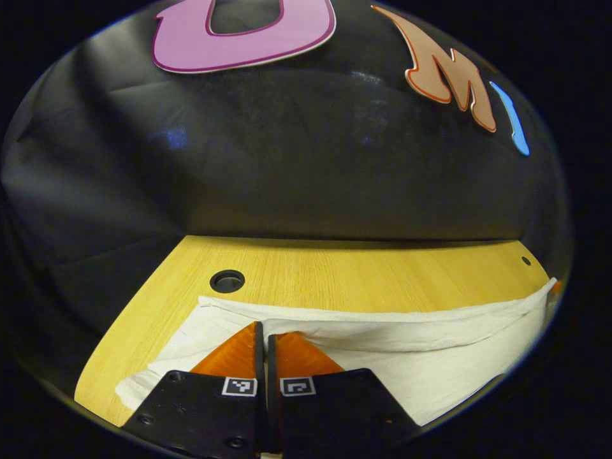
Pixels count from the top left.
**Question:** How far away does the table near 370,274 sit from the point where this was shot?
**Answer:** 31.6 cm.

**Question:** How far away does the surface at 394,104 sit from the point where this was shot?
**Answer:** 22.5 cm.

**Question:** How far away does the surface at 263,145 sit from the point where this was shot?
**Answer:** 26.4 cm.

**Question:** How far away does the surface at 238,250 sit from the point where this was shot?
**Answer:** 34.9 cm.

